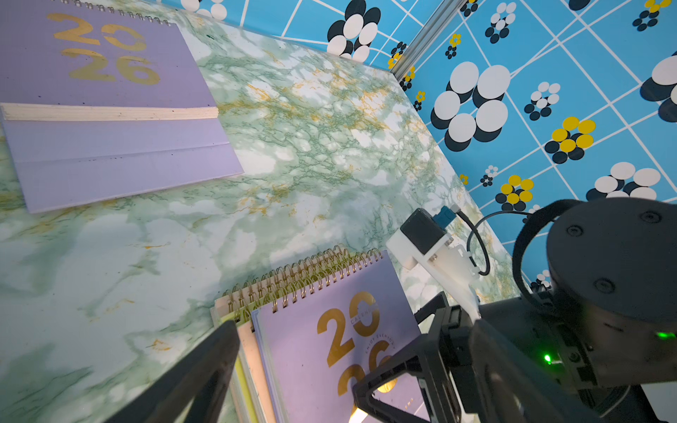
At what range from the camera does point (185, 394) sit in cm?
6.8

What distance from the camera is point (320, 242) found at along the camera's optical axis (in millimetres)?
297

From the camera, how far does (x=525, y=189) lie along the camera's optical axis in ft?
2.082

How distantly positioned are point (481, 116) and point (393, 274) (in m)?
0.598

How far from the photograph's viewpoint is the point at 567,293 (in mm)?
120

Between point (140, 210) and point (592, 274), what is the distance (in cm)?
30.9

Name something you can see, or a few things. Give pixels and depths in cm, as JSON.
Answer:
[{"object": "peach-beige calendar", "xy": [256, 362], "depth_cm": 16.4}]

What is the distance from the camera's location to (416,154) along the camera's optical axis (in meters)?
0.572

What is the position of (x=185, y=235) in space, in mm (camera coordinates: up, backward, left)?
(-32, -216, 150)

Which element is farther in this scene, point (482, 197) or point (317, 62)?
point (482, 197)

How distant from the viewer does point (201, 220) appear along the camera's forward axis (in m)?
0.229

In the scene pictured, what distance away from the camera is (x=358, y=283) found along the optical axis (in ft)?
0.779

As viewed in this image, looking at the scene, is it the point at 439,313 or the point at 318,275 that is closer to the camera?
the point at 439,313

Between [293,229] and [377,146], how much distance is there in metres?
0.272

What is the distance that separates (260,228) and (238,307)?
83 mm

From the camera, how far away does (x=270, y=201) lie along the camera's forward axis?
282 millimetres

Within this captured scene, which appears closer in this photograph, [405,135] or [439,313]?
[439,313]

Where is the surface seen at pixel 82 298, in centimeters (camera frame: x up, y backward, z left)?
(-6.4, -16.3, 18.4)
